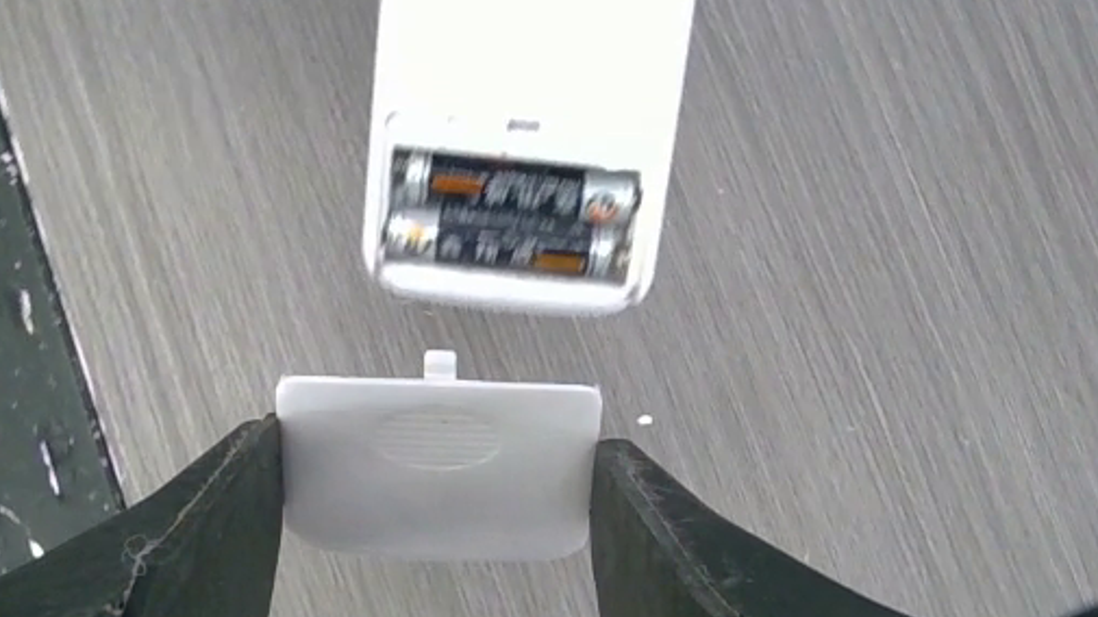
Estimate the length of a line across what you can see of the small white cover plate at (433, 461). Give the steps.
Physical size ~ 3.5 cm
Edge pixels: (439, 353), (439, 559)
Size in pixels = 559 - 353 = 206 px
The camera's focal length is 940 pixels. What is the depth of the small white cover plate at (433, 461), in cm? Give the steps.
Depth = focal length * physical size / size in pixels = 940 * 3.5 / 206 = 16.0 cm
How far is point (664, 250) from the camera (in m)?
0.366
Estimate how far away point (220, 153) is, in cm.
35.0
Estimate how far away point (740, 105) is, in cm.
37.6
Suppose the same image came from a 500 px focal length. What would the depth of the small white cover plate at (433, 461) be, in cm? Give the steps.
Depth = focal length * physical size / size in pixels = 500 * 3.5 / 206 = 8.5 cm
